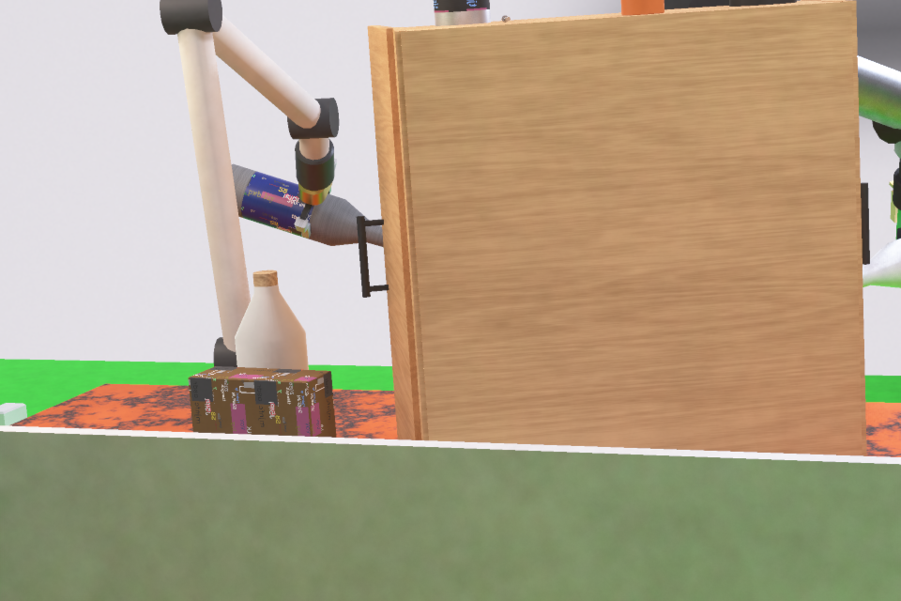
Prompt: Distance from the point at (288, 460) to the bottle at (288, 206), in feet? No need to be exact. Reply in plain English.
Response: Just about 4 feet.

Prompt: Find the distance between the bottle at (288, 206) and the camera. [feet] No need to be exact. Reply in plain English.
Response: Approximately 9 feet.

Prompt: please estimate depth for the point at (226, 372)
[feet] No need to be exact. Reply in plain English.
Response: I'd estimate 7 feet.

